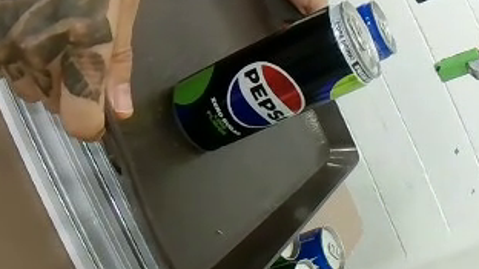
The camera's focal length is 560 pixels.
Give me the depth of the can at x=286, y=74.

14.1in.

How wide does the hand have to open to take the can at x=286, y=74?

2.2in.

If you stretched a string from the dark tray at x=220, y=212 straight to the can at x=286, y=74, how long would it be?

4.8in.

How much does the can at x=286, y=74 measure along its longest side?

5.9in.

Estimate the distance between the camera and the dark tray.

16.6in.

